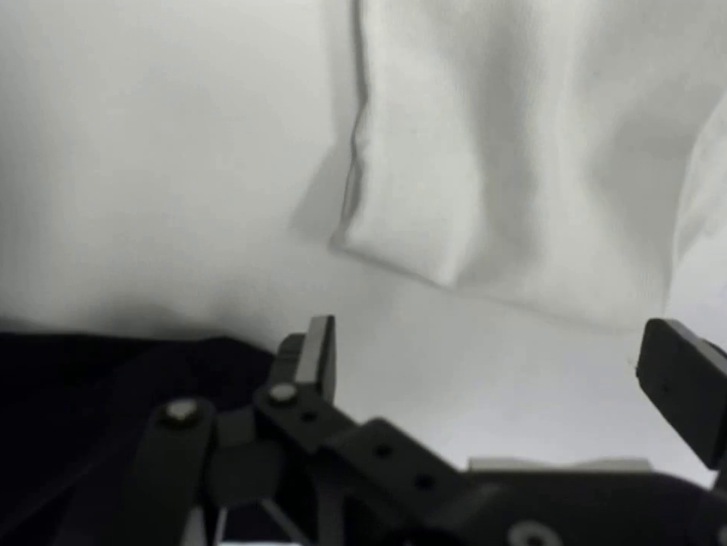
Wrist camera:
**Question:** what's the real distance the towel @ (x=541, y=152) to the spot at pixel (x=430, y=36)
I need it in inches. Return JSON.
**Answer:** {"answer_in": 2.5}

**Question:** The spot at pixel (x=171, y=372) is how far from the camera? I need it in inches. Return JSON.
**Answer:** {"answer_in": 9.5}

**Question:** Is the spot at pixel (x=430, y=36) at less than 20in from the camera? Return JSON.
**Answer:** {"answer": true}

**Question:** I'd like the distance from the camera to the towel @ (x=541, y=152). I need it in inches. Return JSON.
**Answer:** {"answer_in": 8.8}

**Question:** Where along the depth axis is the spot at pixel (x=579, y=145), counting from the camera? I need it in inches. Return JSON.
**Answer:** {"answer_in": 8.7}

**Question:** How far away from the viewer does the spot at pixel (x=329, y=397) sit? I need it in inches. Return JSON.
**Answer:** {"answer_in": 5.3}

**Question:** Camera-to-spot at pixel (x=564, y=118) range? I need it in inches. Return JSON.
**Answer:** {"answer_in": 8.7}

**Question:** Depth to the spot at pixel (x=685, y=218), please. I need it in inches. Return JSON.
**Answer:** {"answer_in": 8.7}

